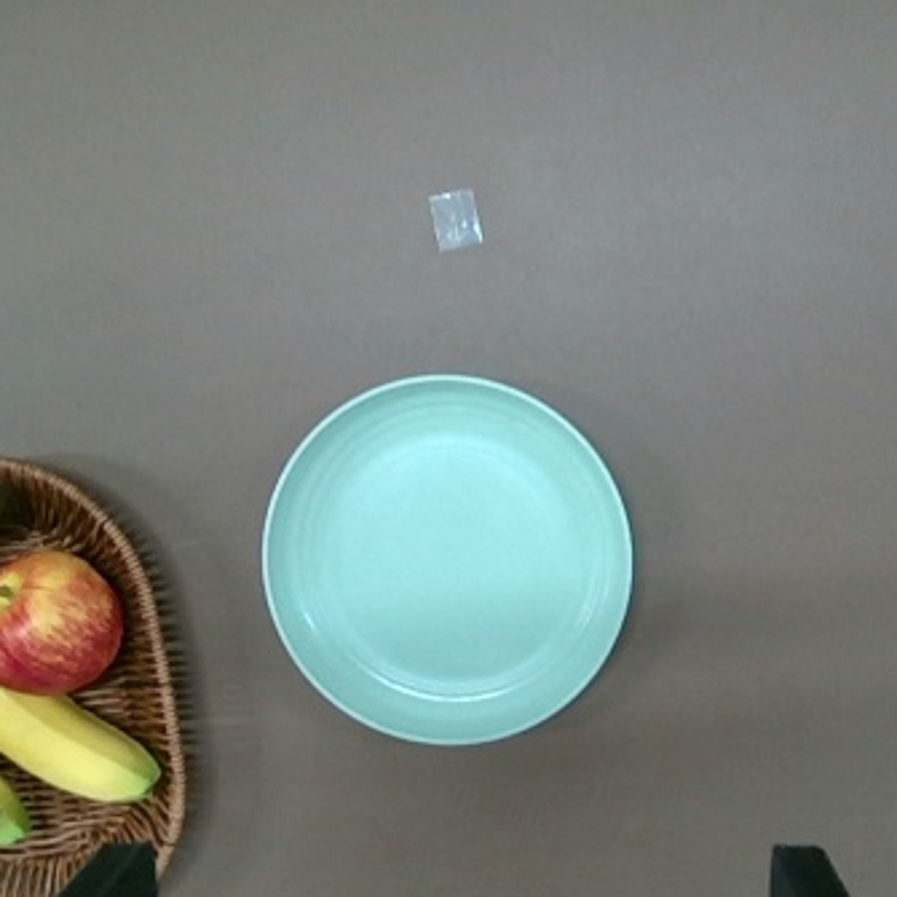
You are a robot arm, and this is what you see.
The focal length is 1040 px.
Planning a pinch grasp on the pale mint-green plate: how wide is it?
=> Approximately 19.8 cm.
